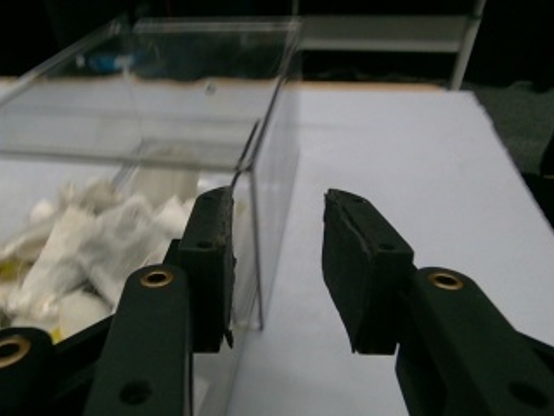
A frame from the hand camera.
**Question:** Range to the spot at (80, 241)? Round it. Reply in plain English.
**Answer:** From where the picture was taken, the spot at (80, 241) is about 16 cm away.

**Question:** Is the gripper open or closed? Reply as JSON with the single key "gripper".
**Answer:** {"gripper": "open"}

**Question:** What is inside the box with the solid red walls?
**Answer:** The box's walls are clear rather than solid red, and it holds a pile of crumpled, whitish items.

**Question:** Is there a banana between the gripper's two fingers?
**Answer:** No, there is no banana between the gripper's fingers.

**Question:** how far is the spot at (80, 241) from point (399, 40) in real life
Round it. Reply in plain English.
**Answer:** The vector from point (399, 40) to the spot at (80, 241) has a length of 188 cm.

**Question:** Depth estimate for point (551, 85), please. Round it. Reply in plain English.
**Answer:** Looking through the camera, point (551, 85) is about 197 cm away.

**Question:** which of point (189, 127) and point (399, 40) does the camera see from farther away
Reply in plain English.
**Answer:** Between point (189, 127) and point (399, 40), the more distant from the lens is point (399, 40).

